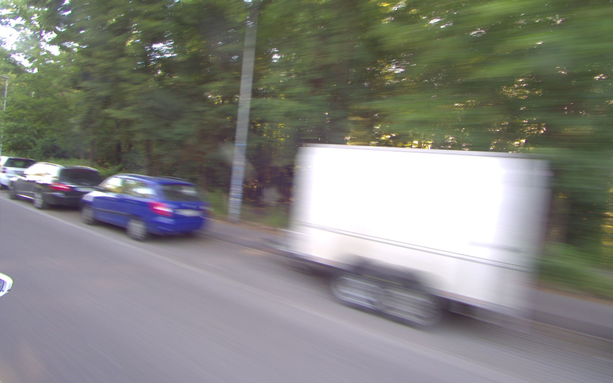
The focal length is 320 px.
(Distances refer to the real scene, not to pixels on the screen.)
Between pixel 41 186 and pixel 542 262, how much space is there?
578 inches

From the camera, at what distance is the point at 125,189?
25.9ft

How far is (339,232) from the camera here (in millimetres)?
5048

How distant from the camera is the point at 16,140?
2662 centimetres

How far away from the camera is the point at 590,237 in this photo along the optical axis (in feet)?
35.9

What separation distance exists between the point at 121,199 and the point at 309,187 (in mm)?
5298

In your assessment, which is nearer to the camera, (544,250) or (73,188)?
(544,250)

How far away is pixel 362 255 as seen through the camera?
15.8 feet

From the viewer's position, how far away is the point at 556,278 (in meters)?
6.86

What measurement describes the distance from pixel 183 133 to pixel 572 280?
13.3m

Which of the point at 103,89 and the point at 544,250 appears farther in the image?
the point at 103,89

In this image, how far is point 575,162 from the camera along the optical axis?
591cm

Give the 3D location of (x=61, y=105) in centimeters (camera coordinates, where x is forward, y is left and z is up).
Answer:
(1881, 1471, 544)

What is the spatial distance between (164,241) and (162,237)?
0.49 metres

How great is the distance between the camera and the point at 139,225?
740cm

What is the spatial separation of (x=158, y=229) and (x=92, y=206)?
2.91 meters

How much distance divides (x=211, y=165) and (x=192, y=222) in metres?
6.81

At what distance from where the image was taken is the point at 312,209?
211 inches

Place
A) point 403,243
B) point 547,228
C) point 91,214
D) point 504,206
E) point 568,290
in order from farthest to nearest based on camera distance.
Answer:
point 91,214 > point 547,228 > point 568,290 > point 403,243 > point 504,206

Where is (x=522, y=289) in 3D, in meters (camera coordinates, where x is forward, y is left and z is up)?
(6.63, -4.51, -1.80)

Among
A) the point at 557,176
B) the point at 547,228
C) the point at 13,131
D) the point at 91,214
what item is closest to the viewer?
the point at 557,176

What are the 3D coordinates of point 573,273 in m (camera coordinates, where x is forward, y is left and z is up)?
(6.75, -5.70, -1.52)

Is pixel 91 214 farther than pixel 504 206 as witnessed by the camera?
Yes
